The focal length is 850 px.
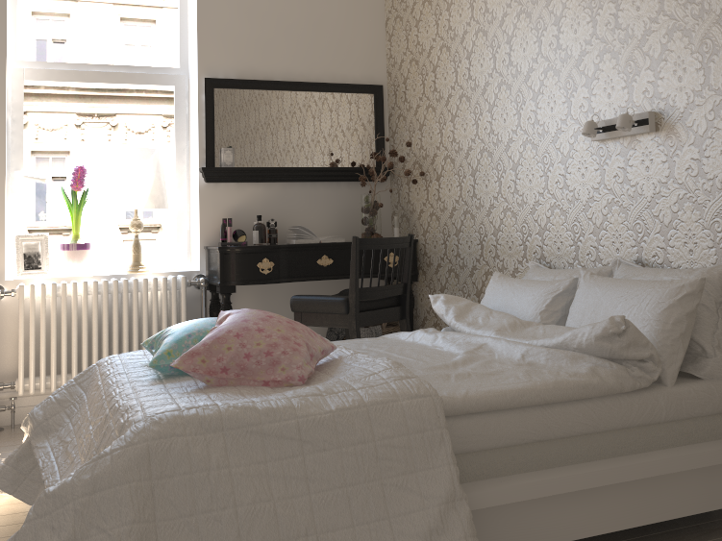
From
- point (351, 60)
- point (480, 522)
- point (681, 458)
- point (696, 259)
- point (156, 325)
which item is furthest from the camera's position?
point (351, 60)

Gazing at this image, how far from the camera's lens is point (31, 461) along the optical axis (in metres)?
2.81

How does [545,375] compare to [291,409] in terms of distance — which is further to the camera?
[545,375]

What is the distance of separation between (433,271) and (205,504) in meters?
2.83

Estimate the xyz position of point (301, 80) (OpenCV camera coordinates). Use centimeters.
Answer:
(-34, -108, 476)

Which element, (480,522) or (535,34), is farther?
(535,34)

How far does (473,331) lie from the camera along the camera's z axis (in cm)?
298

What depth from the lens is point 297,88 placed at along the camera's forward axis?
15.5ft

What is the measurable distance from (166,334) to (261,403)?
2.18 ft

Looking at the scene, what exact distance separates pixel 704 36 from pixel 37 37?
3.45 m

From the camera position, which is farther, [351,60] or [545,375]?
[351,60]

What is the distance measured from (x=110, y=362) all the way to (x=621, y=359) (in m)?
1.56

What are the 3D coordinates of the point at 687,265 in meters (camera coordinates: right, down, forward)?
(1.08, -0.02, 2.79)

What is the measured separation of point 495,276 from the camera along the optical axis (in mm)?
3443

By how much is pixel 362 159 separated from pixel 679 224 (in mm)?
2402

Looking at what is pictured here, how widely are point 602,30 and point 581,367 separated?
141 centimetres

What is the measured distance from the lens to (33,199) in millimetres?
4507

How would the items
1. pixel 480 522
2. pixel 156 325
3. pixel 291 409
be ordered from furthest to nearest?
pixel 156 325, pixel 480 522, pixel 291 409

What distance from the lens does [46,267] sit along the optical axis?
172 inches

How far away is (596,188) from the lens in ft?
10.5

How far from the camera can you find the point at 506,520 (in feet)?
6.99

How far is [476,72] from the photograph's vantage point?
3.98m

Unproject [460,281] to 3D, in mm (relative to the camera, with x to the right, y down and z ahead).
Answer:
(497, 50, 4248)
